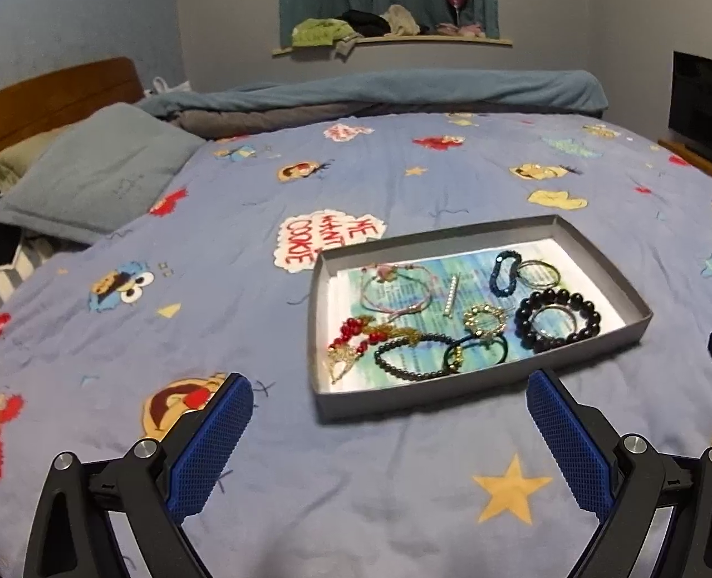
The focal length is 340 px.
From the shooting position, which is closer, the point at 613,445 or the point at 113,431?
the point at 613,445

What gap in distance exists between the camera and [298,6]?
172.0cm

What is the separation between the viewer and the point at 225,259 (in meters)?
0.446

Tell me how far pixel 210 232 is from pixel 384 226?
0.280m

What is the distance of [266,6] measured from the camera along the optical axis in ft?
5.294

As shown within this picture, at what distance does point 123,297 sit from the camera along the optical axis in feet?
1.310

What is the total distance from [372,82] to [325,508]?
1214 mm

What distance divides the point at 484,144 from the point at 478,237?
48.7 cm

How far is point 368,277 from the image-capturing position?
14.84 inches

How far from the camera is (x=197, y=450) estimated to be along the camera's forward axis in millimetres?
68

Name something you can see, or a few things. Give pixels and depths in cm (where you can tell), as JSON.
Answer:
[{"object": "cartoon-print bedspread", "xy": [224, 267], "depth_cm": 43.0}, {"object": "shallow grey tray", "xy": [611, 267], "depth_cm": 27.6}, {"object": "black bead bracelet", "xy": [558, 319]}]

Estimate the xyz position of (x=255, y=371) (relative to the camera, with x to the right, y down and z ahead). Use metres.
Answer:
(-0.092, 0.074, 0.295)

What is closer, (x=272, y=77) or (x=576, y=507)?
(x=576, y=507)

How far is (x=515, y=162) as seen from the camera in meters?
0.619

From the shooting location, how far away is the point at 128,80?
116.3 centimetres

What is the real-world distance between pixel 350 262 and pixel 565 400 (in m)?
0.320

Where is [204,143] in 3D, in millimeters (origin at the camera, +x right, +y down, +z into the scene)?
(-538, -493, 1031)

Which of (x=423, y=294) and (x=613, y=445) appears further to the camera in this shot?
(x=423, y=294)
